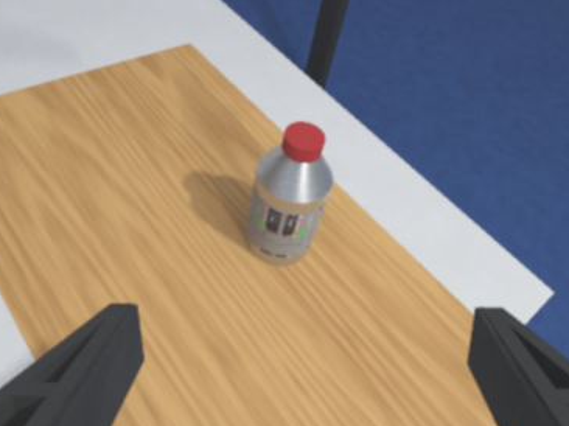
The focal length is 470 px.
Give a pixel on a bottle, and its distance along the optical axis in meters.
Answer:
[288,196], 0.340 meters

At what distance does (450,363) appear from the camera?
381 millimetres

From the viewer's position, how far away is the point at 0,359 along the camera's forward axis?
33.1cm

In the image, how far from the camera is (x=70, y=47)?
548 millimetres

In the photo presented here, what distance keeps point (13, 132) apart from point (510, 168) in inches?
75.81

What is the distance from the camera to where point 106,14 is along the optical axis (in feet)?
1.968

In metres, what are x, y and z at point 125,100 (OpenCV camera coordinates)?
(-0.173, -0.123, 0.508)

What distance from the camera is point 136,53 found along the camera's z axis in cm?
56.1

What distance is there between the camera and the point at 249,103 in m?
0.539

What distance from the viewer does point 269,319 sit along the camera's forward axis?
38.0 centimetres

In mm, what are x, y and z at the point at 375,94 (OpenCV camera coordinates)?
(417, -546, 2107)

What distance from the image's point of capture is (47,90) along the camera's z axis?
497mm
